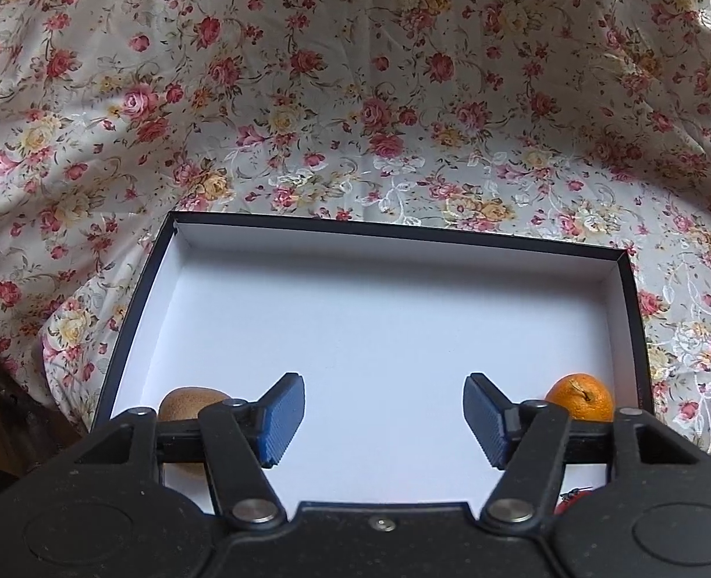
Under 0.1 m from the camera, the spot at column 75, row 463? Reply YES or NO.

YES

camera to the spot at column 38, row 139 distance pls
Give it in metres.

0.23 m, roughly.

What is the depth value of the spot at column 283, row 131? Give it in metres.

It's about 0.36 m away.

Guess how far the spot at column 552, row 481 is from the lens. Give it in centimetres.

7 cm or so.

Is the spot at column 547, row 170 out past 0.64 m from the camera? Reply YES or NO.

NO

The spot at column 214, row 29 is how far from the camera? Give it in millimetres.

The camera is 273 mm from the spot at column 214, row 29.

